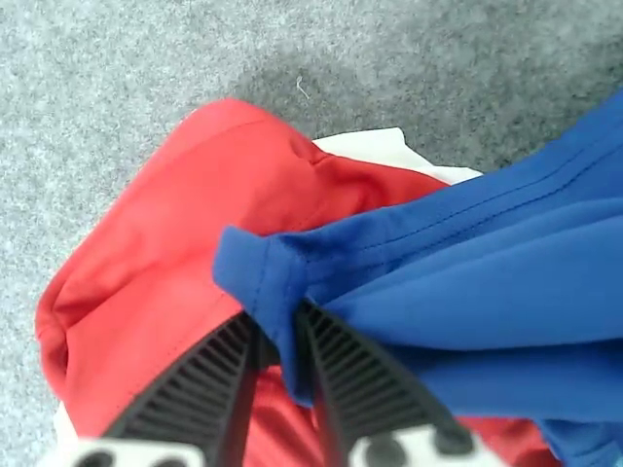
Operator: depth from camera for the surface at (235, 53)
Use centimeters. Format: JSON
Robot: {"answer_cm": 21.3}
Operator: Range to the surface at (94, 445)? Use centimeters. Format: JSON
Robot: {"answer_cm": 7.3}
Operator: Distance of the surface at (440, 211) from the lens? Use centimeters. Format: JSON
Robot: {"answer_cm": 15.3}
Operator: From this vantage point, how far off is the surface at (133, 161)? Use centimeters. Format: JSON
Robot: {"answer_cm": 23.1}
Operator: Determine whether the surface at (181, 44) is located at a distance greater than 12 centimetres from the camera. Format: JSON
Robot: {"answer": true}
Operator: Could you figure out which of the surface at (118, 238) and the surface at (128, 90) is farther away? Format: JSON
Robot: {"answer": "surface at (128, 90)"}
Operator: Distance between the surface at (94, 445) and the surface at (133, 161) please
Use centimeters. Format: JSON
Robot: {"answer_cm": 18.3}
